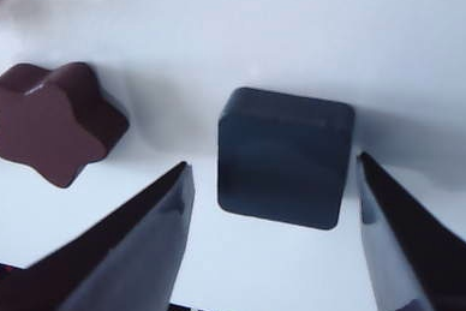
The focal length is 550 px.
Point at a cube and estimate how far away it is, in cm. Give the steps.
Pixel: (284, 156)
Endpoints: (218, 147), (347, 169)
Apparent size = √((347 − 218)² + (169 − 147)²) = 131 px
Actual size ≈ 3.2 cm
Distance = focal length × actual size / apparent size = 550 × 3.2 / 131 = 13.4 cm
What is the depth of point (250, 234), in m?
0.17
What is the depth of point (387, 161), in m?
0.14
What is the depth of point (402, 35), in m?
0.12
